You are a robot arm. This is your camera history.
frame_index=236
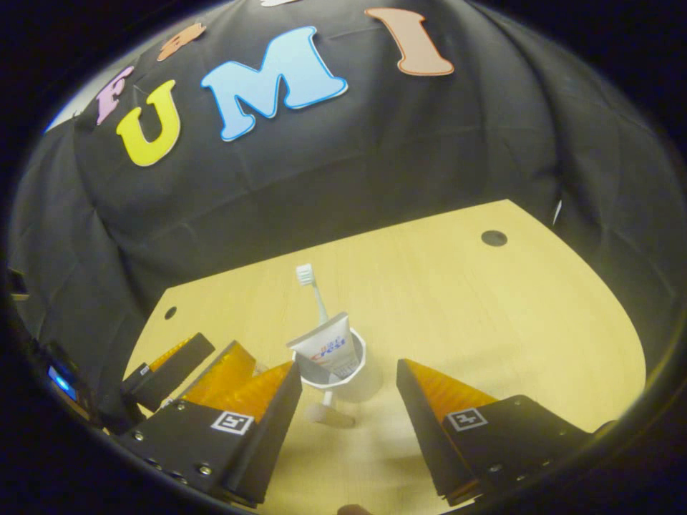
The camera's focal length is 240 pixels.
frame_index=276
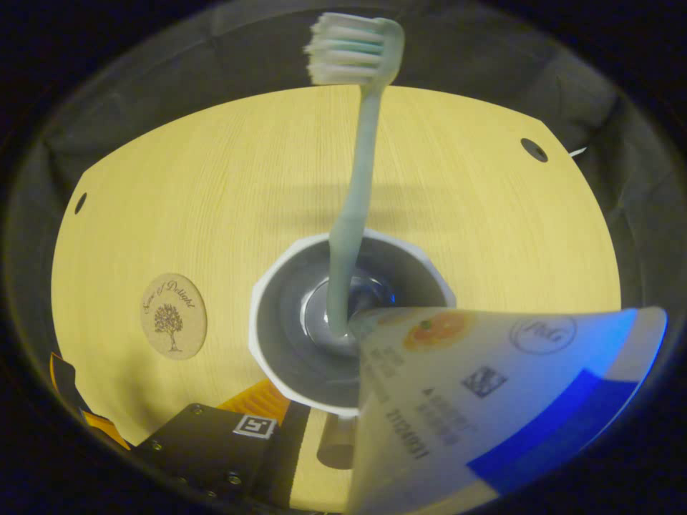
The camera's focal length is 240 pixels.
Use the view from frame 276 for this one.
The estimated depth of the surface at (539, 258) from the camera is 184 mm.
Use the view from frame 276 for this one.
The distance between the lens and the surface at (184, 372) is 155 mm.
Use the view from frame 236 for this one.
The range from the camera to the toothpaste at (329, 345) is 152 mm.
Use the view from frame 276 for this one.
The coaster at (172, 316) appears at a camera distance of 167 mm.
